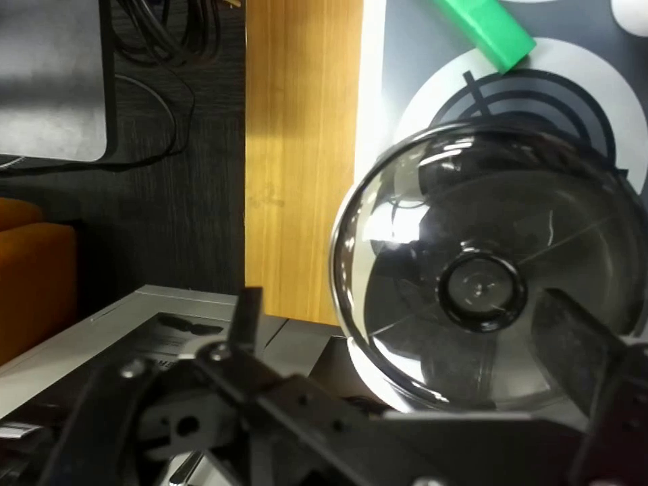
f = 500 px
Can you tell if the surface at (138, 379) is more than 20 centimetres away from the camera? no
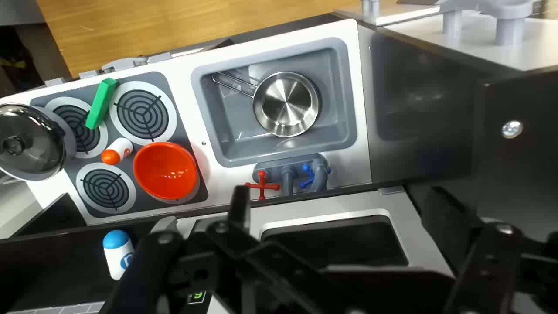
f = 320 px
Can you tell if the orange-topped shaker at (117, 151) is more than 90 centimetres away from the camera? no
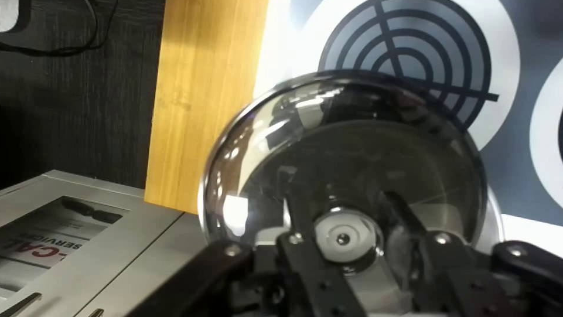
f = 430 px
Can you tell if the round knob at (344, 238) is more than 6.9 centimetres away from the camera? yes
